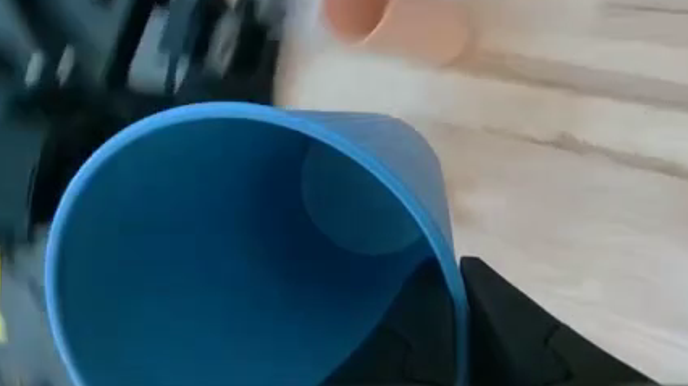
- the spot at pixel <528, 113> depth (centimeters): 44.3
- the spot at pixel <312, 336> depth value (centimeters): 15.0
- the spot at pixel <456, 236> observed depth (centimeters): 49.3
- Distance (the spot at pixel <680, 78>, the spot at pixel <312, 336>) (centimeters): 35.6
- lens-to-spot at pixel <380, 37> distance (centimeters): 40.2
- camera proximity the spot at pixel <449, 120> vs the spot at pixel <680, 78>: spot at pixel <680, 78>
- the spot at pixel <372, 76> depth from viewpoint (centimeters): 57.0
